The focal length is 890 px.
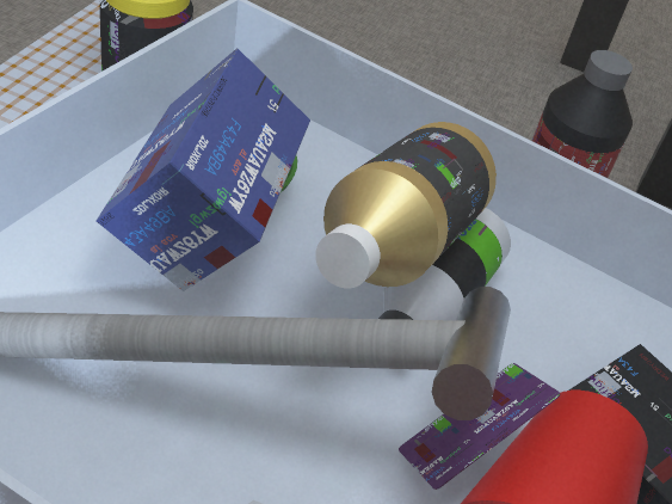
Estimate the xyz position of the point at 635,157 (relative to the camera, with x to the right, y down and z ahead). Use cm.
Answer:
(65.6, -20.8, 192.6)

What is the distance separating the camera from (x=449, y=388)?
15.17 inches

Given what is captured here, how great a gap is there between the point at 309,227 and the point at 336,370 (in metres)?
0.126

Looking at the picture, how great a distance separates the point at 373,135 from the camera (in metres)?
0.696

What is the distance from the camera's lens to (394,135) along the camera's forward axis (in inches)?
26.96

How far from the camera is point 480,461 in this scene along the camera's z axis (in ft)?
1.686

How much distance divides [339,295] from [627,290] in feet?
0.704

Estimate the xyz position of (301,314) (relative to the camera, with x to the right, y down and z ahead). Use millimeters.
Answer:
(-22, 40, 574)

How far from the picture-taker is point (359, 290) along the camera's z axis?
0.596 metres

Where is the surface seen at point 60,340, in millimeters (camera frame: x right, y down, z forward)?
(-145, 47, 481)

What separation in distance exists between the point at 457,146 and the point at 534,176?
12.7 centimetres

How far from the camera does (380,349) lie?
1.429 ft

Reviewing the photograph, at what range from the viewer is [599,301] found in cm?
62.5

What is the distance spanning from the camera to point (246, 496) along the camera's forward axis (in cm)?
47.7

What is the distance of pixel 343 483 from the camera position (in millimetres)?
491
